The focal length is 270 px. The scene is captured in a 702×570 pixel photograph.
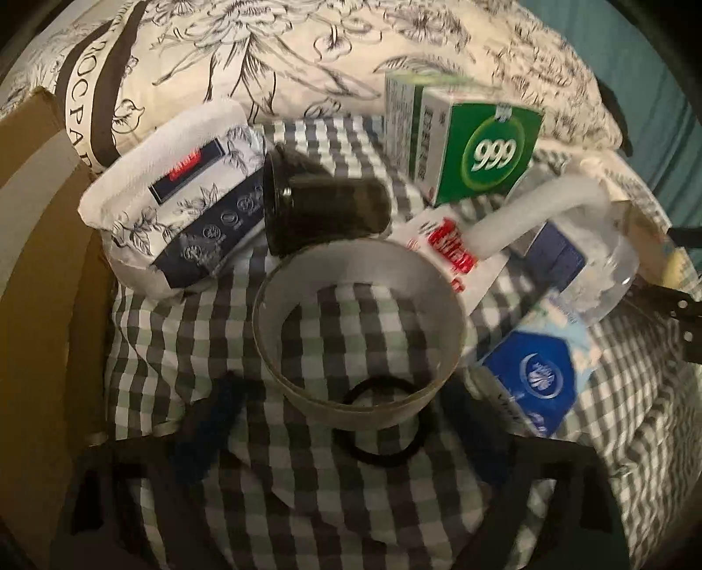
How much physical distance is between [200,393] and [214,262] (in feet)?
0.22

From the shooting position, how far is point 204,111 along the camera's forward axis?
0.372 feet

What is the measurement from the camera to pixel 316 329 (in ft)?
0.40

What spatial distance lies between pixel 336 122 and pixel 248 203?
0.13 meters

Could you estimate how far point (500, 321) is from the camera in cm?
12.3

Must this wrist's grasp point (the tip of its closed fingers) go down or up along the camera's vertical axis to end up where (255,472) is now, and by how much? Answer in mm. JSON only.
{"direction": "down", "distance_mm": 34}

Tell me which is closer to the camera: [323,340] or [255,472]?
[255,472]

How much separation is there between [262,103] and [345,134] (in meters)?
0.08

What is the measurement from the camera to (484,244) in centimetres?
10.4

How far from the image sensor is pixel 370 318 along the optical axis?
12.4 cm

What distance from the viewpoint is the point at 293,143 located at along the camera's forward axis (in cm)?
19.4

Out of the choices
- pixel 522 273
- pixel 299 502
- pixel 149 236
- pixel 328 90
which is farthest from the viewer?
pixel 328 90

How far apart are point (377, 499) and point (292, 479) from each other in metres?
0.03

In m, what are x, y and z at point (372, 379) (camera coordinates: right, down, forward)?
(0.013, 0.033, 0.110)

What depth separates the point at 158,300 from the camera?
4.76 inches

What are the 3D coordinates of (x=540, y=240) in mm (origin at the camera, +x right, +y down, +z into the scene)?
(103, -31, 111)

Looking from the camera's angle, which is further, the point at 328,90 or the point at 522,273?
the point at 328,90

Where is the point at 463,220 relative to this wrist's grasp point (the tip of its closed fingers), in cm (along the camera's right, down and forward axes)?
(7.9, -8.6, 2.7)

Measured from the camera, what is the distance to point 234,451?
92 millimetres

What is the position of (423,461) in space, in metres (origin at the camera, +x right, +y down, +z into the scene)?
(0.033, 0.065, 0.092)

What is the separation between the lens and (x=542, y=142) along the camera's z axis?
226 mm

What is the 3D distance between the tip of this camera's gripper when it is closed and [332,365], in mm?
19

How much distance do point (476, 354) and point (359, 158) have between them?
0.16 metres

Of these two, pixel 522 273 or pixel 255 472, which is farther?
pixel 522 273

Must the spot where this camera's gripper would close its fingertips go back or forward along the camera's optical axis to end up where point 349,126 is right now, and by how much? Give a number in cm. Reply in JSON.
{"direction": "forward", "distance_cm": 7.5}

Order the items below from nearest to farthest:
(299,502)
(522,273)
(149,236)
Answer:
(299,502)
(149,236)
(522,273)

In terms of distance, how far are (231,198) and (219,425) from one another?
4.71 inches
